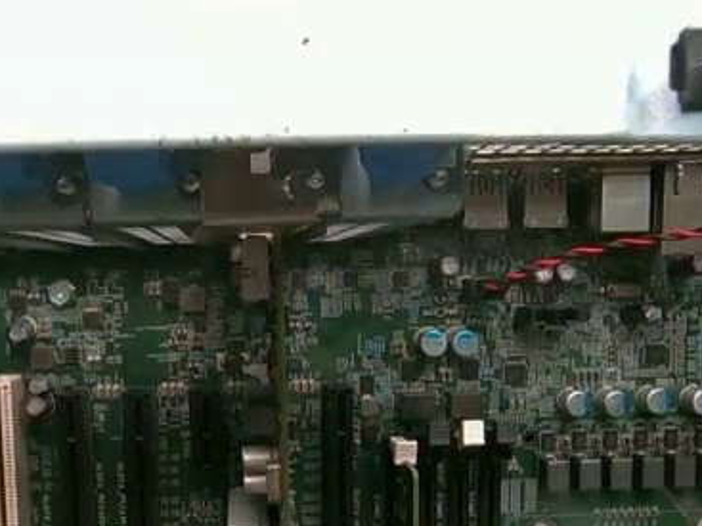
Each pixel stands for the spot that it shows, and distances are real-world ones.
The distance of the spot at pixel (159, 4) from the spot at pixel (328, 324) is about 161 mm.
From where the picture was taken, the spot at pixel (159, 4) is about 83 mm away.
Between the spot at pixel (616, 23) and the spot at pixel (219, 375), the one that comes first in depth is the spot at pixel (616, 23).
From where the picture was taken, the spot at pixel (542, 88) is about 90 mm away.
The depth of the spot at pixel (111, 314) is 226 mm.
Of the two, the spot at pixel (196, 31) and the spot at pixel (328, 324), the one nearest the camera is the spot at pixel (196, 31).
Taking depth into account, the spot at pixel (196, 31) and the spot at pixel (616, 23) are 47 mm apart.
